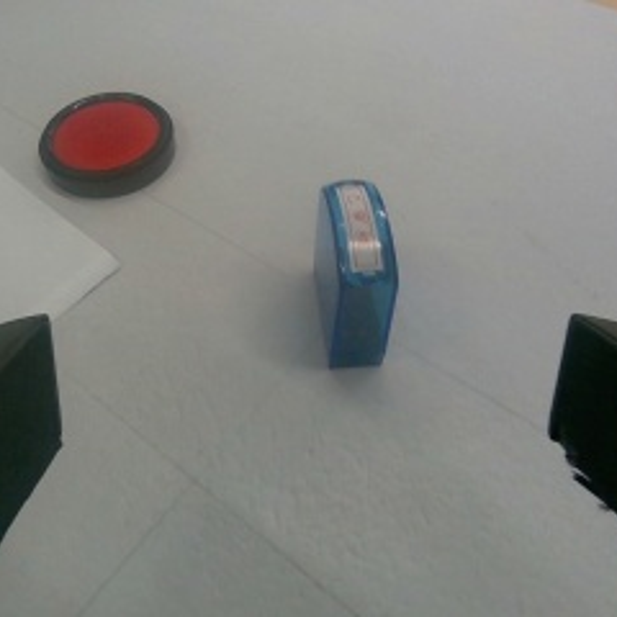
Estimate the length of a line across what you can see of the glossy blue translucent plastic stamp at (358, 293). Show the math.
True size ≈ 7.0 cm
Endpoints: (343, 181), (369, 364)
Size in the image = √((369 - 343)² + (364 - 181)²) = 185 px
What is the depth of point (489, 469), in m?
0.20
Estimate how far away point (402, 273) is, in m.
0.24
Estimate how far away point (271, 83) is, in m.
0.33
